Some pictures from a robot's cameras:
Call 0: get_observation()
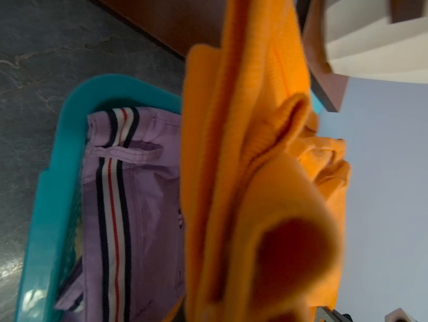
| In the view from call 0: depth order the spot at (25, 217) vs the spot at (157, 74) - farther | the spot at (157, 74) |
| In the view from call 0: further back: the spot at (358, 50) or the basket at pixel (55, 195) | the spot at (358, 50) |
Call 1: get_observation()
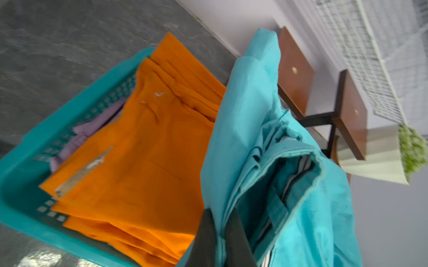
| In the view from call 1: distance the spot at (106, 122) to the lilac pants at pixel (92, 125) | 1.6 centimeters |
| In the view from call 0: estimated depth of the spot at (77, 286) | 13.8 centimeters |
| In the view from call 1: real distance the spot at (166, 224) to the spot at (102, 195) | 8.7 centimeters |
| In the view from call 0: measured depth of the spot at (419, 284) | 42.0 centimeters |
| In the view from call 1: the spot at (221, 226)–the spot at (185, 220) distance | 17.0 centimeters |
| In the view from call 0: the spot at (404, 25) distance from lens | 11.3 centimeters |
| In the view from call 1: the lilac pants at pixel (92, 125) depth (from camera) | 19.8 centimeters |
